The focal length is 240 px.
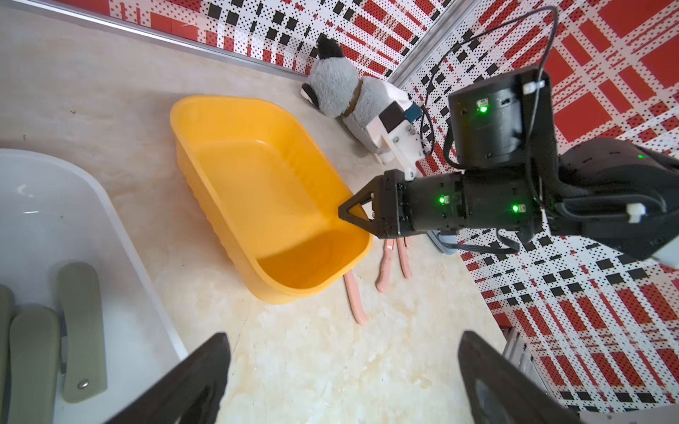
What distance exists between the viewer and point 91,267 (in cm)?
20.4

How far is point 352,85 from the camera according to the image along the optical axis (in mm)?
475

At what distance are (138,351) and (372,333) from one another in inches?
10.74

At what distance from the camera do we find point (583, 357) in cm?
53.9

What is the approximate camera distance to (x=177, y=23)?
1.288ft

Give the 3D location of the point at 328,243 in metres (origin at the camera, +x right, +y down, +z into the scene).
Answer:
(-0.019, 0.044, 0.329)

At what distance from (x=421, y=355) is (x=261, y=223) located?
0.32 metres

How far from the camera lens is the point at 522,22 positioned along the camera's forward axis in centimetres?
52.3

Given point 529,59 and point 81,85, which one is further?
point 529,59

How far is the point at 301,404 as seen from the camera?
0.26 meters

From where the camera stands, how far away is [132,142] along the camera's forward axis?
0.27 m

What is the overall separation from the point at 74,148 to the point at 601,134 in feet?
2.68

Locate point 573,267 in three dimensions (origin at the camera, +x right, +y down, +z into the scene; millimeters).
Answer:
(516, 121, 528)

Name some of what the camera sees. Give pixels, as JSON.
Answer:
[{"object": "white plastic box", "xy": [56, 206]}]

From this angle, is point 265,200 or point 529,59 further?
point 529,59

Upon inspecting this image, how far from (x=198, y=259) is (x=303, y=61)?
485 mm

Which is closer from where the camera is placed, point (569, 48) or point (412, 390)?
point (412, 390)

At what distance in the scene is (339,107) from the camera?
1.612 ft
